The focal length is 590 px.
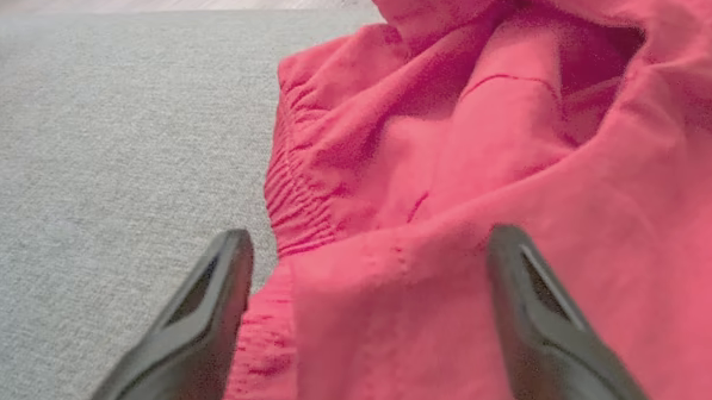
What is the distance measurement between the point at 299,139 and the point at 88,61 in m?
0.218

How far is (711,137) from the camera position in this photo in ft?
0.503

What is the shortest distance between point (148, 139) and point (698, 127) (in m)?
0.194

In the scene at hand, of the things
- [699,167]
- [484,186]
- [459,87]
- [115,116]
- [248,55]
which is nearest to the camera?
[484,186]

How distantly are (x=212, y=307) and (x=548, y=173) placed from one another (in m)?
0.074

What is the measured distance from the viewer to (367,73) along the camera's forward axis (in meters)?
0.180

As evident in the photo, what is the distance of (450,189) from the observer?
0.129 metres

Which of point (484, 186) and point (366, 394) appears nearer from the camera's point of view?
point (366, 394)

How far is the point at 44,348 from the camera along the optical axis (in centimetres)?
16.4

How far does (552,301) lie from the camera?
8.8cm

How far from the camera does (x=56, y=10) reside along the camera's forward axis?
5.238 ft

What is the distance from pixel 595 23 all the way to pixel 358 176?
0.265ft

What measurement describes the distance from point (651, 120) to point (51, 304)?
0.173 meters

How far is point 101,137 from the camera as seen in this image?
0.246 metres

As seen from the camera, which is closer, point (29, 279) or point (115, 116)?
point (29, 279)

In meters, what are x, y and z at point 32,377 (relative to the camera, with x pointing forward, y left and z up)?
(0.157, 0.086, -0.048)

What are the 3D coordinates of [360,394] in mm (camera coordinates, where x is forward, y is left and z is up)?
(99, -1, -33)

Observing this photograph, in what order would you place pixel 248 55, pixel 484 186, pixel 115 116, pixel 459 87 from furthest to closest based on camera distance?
pixel 248 55 → pixel 115 116 → pixel 459 87 → pixel 484 186

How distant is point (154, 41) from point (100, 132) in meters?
0.115

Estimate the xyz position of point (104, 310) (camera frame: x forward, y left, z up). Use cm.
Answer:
(17.0, 7.3, -3.2)

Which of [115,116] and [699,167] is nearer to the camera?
[699,167]

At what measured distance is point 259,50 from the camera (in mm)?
305

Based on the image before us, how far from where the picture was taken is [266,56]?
29.4cm
